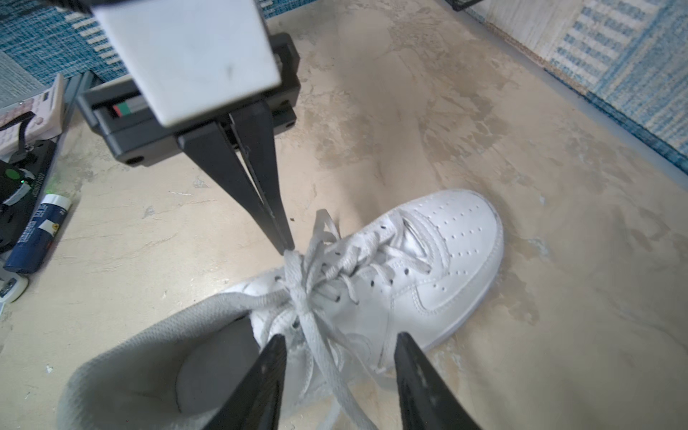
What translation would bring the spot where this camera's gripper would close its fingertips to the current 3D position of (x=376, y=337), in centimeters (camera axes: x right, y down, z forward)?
(2.3, 2.3, 5.8)

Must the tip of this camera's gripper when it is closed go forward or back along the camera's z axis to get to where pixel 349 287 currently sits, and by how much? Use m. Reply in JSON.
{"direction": "forward", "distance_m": 0.045}

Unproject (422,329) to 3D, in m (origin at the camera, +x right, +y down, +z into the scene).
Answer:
(0.056, 0.075, 0.164)

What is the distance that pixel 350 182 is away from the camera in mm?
283

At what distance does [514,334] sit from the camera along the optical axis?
19.0 cm

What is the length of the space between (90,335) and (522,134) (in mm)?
509

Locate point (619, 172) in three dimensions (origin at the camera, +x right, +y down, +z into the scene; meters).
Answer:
(0.273, -0.036, 0.237)

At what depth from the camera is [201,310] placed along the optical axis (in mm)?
143

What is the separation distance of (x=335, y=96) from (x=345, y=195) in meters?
0.17

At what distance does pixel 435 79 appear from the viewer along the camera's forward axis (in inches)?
13.40

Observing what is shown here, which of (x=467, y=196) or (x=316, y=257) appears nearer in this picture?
(x=316, y=257)

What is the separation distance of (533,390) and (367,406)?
120mm

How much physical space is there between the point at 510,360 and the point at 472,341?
0.03 metres

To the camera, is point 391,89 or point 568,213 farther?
point 391,89

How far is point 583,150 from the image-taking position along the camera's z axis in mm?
253

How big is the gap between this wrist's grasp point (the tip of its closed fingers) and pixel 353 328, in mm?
52

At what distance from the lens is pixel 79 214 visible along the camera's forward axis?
1.093 feet

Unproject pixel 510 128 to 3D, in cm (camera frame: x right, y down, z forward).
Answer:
(19.9, -9.1, 28.2)

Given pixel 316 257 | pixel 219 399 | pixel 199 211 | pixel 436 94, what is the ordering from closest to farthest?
pixel 316 257 → pixel 219 399 → pixel 199 211 → pixel 436 94

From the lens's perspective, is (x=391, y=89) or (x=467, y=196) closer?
(x=467, y=196)

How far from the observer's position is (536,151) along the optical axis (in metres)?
0.26

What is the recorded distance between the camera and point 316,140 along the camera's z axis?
12.70 inches

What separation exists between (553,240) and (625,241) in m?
0.06

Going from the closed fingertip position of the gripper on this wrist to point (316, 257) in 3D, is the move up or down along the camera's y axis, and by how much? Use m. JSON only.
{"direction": "up", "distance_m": 0.026}

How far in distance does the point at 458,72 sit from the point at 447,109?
0.240 feet

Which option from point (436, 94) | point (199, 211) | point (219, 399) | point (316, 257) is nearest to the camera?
point (316, 257)

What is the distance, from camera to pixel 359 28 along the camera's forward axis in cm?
43.6
